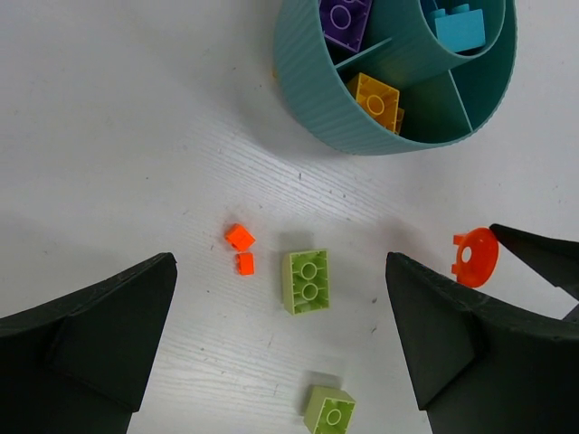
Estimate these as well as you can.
camera range to point x=161, y=227 (cm):
24.7
point x=4, y=308 depth (cm):
21.5
point x=26, y=33 depth (from camera) (cm):
21.1
